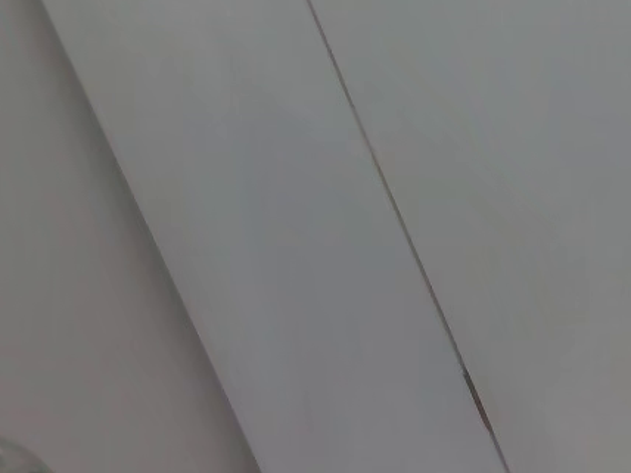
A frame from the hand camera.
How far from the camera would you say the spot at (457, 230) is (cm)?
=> Along the camera's viewing axis, the spot at (457, 230) is 54.9 cm out.
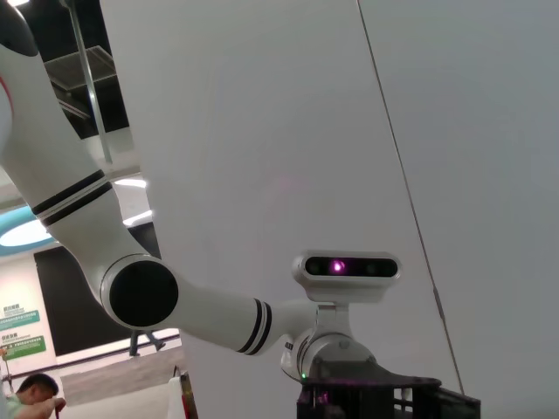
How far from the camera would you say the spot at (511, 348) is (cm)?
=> Along the camera's viewing axis, the spot at (511, 348) is 71.4 cm out.
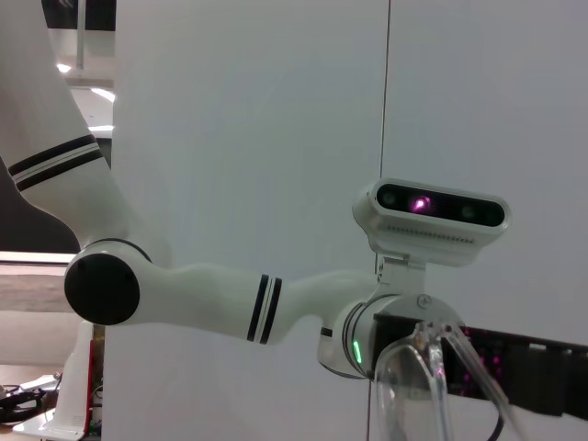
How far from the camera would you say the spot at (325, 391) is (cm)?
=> Along the camera's viewing axis, the spot at (325, 391) is 77.1 cm out.
